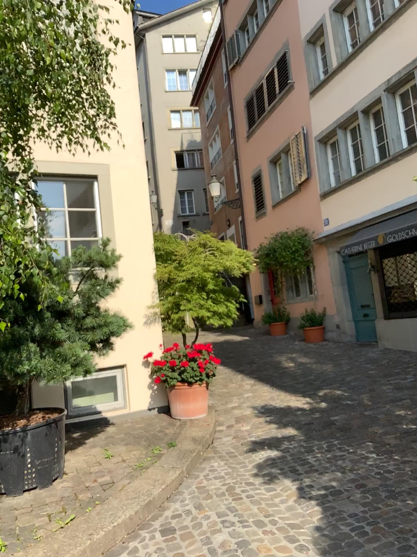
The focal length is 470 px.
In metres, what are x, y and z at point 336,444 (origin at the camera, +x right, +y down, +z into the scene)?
(1.14, 1.50, 4.19)

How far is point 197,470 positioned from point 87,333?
4.77 feet

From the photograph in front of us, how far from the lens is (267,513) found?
120 inches

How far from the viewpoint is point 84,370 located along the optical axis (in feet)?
12.3

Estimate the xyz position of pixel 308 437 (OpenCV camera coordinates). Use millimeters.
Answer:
(945, 1528, 4453)

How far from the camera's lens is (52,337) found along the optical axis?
11.7 ft

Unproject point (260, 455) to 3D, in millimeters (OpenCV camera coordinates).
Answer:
(454, 1571, 4129)

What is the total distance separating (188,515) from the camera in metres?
3.14

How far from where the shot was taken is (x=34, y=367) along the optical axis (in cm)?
357

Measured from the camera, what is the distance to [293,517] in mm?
2973

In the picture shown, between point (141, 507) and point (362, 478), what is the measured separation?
1614 millimetres

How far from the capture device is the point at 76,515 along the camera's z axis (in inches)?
119

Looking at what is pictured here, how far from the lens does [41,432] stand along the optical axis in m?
3.56

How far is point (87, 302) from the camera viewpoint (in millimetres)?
3738
